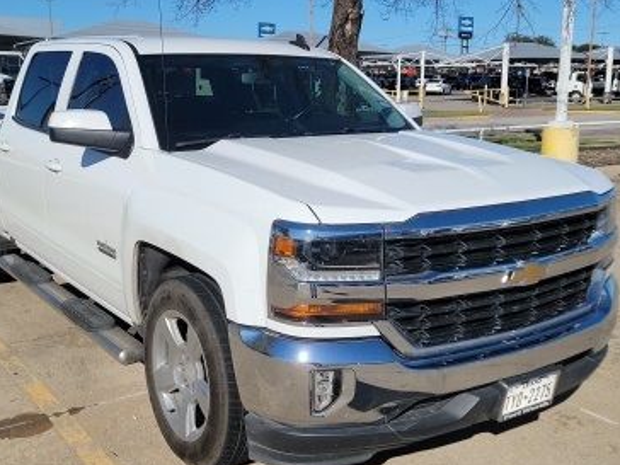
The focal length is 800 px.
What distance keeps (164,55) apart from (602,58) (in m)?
82.2

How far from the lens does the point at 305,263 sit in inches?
112

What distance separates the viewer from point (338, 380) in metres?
2.86

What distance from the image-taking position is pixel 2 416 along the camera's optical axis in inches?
161

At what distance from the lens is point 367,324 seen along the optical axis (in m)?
2.90

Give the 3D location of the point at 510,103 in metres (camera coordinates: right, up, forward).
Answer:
(13.38, 8.67, 54.20)

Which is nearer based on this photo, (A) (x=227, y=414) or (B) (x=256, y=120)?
(A) (x=227, y=414)

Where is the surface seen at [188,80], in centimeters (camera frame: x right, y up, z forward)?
(-65, 81, 425)

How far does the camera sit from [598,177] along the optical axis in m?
3.87

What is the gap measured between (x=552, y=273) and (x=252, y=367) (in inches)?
51.9

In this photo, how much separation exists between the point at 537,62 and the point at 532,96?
1046 centimetres

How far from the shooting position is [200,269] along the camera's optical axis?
329 centimetres

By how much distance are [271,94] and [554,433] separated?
7.65ft

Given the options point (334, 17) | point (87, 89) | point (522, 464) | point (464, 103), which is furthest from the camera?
point (464, 103)

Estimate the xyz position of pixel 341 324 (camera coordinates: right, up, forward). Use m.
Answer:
(0.11, -0.33, 2.88)

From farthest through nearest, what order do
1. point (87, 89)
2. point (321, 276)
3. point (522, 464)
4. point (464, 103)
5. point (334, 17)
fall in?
1. point (464, 103)
2. point (334, 17)
3. point (87, 89)
4. point (522, 464)
5. point (321, 276)

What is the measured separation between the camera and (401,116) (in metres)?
4.94

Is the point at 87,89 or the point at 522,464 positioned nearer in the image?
the point at 522,464

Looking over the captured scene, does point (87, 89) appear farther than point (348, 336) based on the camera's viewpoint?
Yes

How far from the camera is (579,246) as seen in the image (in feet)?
11.6

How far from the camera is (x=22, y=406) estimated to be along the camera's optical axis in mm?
4207

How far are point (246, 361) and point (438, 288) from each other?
0.76m

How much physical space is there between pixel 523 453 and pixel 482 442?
0.20 m
